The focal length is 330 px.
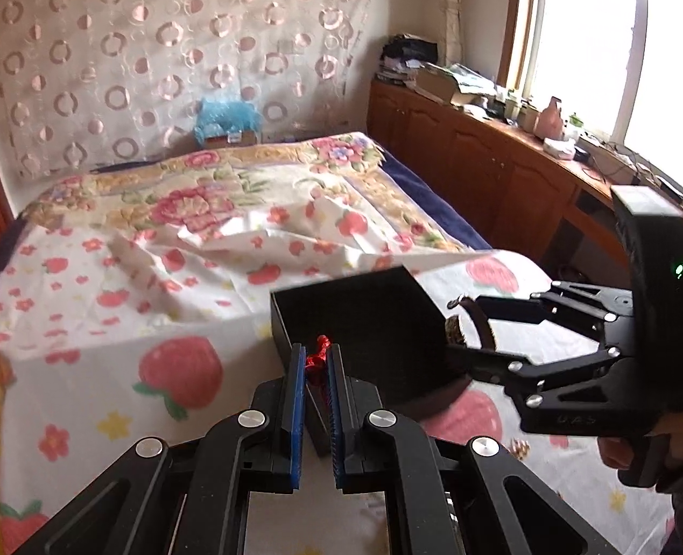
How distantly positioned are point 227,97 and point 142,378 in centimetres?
190.3

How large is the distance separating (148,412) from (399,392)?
0.207 metres

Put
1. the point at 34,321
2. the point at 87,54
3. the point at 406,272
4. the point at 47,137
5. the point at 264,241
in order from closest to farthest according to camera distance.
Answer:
the point at 406,272 → the point at 34,321 → the point at 264,241 → the point at 87,54 → the point at 47,137

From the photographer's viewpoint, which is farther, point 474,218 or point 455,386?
point 474,218

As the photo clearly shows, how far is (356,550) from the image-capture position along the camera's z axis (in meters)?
0.168

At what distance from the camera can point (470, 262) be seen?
16.56 inches

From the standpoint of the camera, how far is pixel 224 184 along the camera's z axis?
106.0 centimetres

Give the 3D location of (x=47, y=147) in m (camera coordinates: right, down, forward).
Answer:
(-1.676, -0.753, 1.222)

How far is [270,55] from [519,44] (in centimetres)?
147.8

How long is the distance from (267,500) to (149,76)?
196.2cm

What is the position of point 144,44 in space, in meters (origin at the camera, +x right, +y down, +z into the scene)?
(-1.019, -1.246, 1.197)

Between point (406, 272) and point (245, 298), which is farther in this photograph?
point (245, 298)

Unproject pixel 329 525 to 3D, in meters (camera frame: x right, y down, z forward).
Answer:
(-0.004, 0.171, 0.181)

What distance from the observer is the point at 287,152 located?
4.108 ft

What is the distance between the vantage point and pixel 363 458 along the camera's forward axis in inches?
2.76

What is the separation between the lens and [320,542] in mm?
170

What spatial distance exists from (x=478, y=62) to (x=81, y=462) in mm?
2315

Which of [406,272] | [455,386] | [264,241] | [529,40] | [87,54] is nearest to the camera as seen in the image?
[455,386]

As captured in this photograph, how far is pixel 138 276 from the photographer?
66.2 cm

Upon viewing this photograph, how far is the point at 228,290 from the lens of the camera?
2.259ft

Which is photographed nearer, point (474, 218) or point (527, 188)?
point (527, 188)

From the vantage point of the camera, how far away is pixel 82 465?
0.167 metres

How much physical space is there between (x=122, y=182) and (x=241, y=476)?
1.275m
